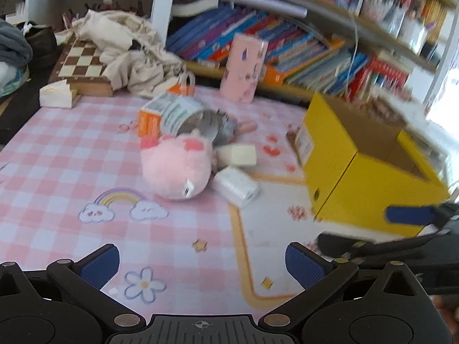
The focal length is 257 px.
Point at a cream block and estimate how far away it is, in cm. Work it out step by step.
Pixel: (241, 155)
Endpoints: (235, 143), (237, 167)
Size in the image = sqrt((237 - 235)^2 + (167 - 143)^2) = 24 px
Actual size ≈ 3.4 cm
Depth = focal length * actual size / size in the image = 257 * 3.4 / 24 = 36.4 cm
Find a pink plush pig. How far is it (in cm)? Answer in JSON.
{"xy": [176, 167], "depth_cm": 27.8}
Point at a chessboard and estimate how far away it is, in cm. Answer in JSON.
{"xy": [82, 63], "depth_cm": 47.0}
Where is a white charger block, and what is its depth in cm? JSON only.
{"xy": [236, 185], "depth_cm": 32.8}
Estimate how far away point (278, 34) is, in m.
0.628
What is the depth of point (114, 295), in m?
0.217
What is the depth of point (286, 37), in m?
0.629
